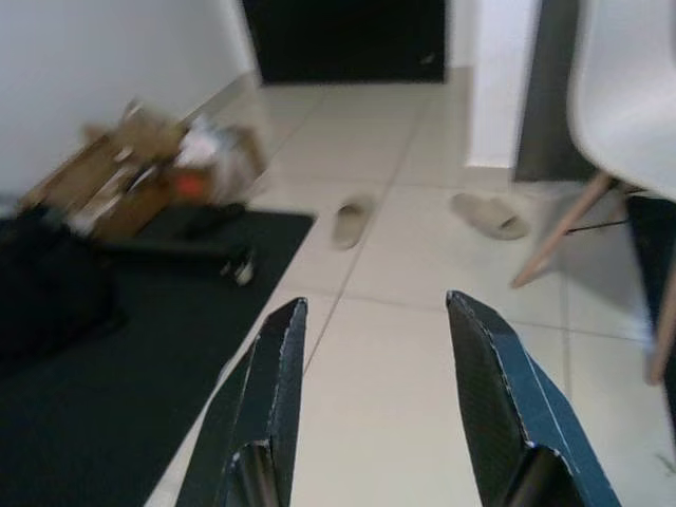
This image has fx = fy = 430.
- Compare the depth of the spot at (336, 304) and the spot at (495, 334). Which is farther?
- The spot at (336, 304).
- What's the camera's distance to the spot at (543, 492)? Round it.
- 7cm.
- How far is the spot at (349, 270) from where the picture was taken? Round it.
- 108cm.
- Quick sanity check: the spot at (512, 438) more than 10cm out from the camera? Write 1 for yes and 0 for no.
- 0
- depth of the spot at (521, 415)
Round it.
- 7cm.
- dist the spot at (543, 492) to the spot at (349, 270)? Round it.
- 102cm.
